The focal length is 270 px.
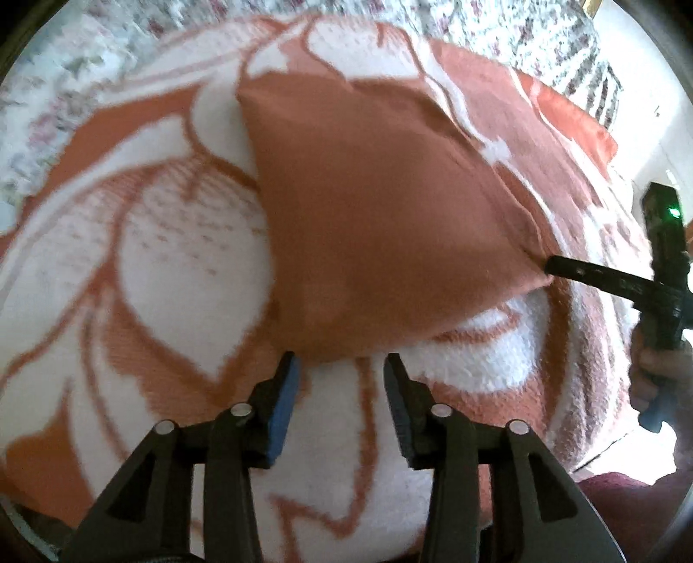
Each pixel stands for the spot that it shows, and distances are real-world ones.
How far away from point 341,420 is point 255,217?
0.16 metres

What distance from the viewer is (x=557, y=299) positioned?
22.0 centimetres

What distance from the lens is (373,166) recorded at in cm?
17.5

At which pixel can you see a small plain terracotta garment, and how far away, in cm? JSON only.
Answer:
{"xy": [381, 208], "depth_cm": 16.1}

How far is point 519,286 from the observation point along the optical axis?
18.2 centimetres

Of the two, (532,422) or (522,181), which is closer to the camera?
(532,422)

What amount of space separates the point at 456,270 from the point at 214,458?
0.544ft

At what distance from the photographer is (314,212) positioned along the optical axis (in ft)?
0.50

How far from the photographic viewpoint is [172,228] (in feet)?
0.58

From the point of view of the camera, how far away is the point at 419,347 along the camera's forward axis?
178 millimetres

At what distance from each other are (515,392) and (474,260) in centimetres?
11.8

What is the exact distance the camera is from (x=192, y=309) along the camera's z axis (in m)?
0.16

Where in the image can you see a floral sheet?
(497, 26)

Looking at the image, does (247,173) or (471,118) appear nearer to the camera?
(247,173)

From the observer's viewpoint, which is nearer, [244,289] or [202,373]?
[202,373]

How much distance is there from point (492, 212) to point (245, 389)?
22.9 centimetres

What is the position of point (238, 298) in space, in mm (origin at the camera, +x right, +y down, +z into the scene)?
(-68, 6, 168)

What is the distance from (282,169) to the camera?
165mm

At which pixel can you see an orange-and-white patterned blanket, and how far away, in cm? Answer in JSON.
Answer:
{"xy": [164, 242], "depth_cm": 17.2}

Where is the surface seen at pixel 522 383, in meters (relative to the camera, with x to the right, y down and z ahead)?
(0.155, 0.080, 0.181)
